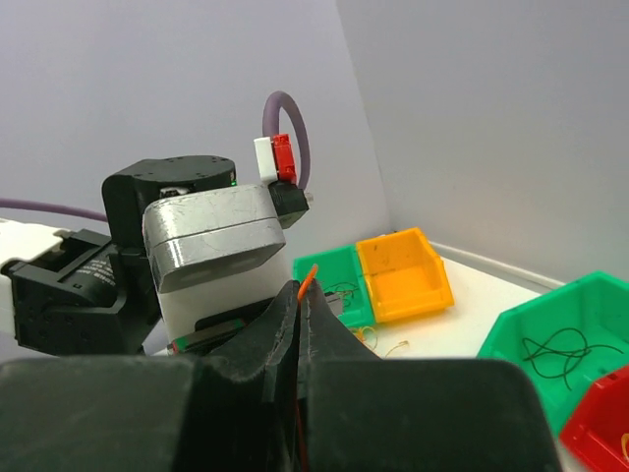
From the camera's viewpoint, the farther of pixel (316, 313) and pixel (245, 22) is pixel (245, 22).
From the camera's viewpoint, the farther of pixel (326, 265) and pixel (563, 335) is pixel (326, 265).
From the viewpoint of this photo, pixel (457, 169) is 68.7 cm away.
